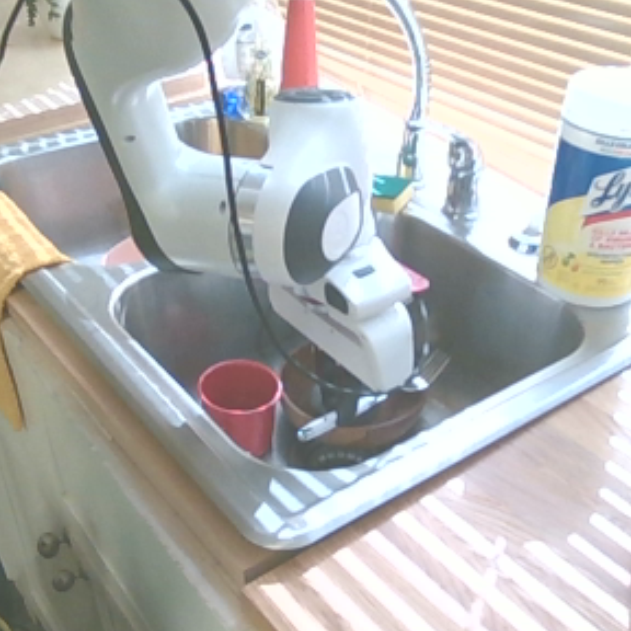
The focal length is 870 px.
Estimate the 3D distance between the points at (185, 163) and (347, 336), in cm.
21.5
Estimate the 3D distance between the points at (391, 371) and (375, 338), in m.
0.038
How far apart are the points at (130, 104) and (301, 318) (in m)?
0.319
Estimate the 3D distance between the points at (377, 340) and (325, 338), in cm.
9.2
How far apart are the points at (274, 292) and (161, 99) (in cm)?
29.1
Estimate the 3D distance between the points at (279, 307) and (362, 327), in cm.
17.1
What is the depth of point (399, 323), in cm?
75.0
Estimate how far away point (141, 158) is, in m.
0.631
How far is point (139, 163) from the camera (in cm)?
63.3
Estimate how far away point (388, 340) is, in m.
0.746
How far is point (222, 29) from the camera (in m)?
0.490
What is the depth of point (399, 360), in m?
0.760
